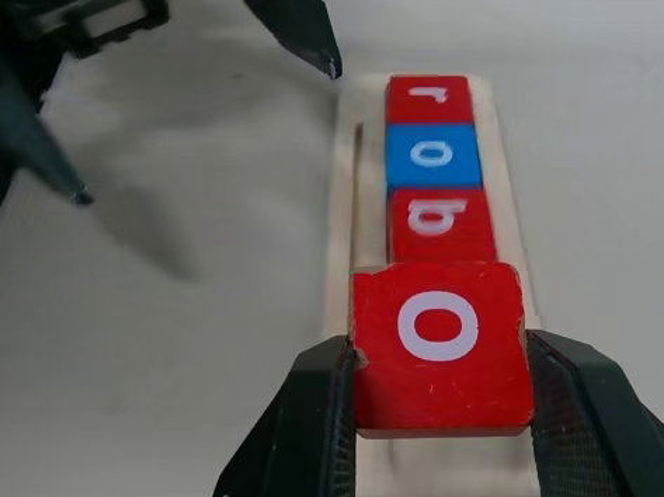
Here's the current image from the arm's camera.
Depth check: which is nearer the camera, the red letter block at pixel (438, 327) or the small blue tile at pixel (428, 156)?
the red letter block
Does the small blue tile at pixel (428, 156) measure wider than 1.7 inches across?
no
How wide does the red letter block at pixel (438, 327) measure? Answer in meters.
about 0.028 meters
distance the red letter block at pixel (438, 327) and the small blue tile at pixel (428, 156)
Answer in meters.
about 0.108 meters
